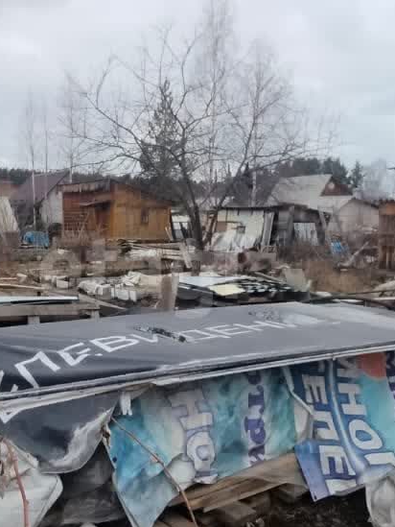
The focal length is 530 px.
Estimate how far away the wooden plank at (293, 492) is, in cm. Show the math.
Opposite edges: (274, 491), (308, 491)
Physical size ≈ 25.3 cm
Apparent size = 308 − 274 = 34 px
Depth = focal length × physical size ÷ apparent size = 530 × 25.3 ÷ 34 = 394.4 cm
